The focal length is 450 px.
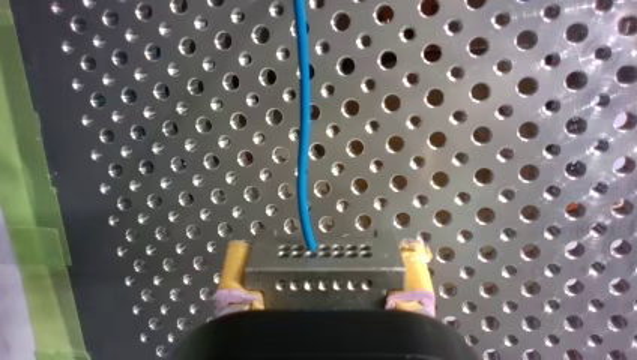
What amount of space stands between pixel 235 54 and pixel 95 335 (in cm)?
20.8

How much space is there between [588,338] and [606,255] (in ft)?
0.150

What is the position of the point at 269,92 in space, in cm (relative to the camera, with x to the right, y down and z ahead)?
(-2.6, -5.1, 22.9)

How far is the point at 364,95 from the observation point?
220mm

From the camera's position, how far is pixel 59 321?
30.4cm

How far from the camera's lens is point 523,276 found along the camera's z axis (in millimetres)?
228

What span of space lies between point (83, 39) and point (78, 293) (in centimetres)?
15.8

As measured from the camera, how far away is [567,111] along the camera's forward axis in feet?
0.668

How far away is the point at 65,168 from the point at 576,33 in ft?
0.907

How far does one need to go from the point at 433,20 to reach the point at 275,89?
0.267 ft

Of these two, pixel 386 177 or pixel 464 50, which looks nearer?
pixel 464 50

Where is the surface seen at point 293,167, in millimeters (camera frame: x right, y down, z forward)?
(-14, -13, 238)

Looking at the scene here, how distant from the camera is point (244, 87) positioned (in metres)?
0.232

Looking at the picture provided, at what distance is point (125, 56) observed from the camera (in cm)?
24.3

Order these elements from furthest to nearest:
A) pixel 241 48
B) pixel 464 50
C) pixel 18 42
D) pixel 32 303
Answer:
pixel 32 303, pixel 18 42, pixel 241 48, pixel 464 50

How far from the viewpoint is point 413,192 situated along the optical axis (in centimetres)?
22.8

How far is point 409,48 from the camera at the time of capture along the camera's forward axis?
0.688 ft

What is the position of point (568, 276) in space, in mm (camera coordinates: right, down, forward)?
(122, 41, 224)

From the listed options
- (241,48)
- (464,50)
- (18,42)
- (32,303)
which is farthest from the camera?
(32,303)

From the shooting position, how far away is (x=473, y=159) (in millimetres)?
218

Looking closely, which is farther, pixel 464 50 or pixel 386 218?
pixel 386 218

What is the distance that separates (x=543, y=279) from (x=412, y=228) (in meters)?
0.069

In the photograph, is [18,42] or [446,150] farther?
[18,42]
